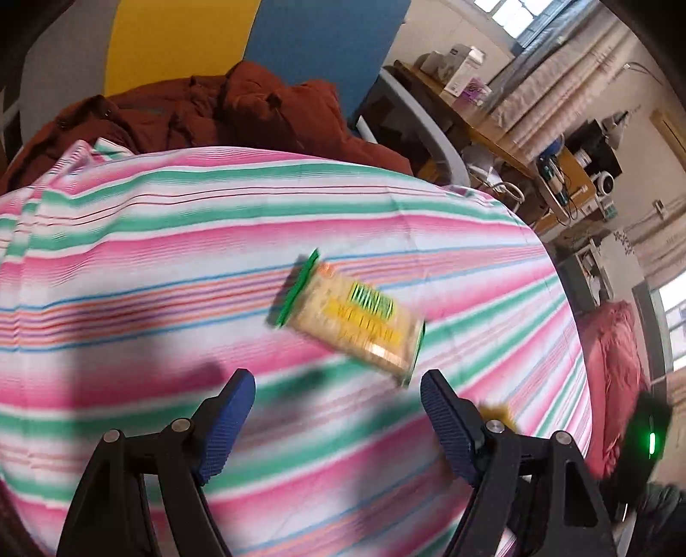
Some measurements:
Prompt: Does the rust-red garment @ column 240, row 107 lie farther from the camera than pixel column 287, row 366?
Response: yes

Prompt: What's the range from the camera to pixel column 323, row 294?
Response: The depth of pixel column 323, row 294 is 174 millimeters.

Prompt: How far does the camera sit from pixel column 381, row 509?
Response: The range from the camera to pixel column 381, row 509 is 144 millimeters.

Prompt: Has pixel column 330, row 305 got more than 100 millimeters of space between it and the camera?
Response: yes

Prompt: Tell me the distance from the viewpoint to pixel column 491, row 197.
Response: The estimated depth of pixel column 491, row 197 from the camera is 411 millimeters.

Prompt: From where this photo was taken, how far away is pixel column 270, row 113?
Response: The camera sees pixel column 270, row 113 at a depth of 235 millimeters.

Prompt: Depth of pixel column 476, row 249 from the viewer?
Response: The camera sees pixel column 476, row 249 at a depth of 302 millimeters.

